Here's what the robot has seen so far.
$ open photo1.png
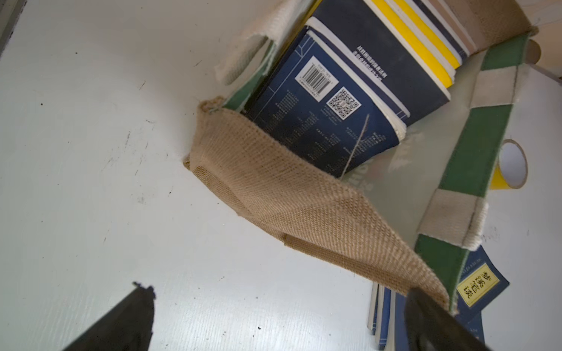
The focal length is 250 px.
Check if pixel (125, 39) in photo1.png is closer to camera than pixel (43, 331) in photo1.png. nope
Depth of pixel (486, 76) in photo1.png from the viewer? roughly 22.2 cm
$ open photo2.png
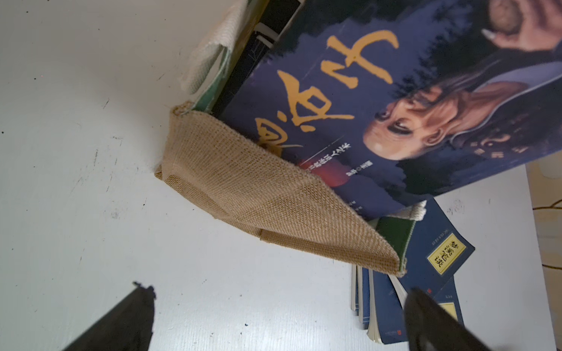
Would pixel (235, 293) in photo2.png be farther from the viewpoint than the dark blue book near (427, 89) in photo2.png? yep
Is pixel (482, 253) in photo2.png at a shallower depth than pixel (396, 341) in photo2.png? nope
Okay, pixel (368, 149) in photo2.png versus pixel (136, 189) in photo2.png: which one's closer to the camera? pixel (368, 149) in photo2.png
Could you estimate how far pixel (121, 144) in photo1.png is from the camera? roughly 31.2 cm
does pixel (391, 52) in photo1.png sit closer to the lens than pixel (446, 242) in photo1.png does nope
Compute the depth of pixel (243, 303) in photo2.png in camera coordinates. roughly 36.1 cm
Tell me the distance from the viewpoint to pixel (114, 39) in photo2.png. roughly 34.6 cm
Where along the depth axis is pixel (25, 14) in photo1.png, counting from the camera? roughly 28.8 cm
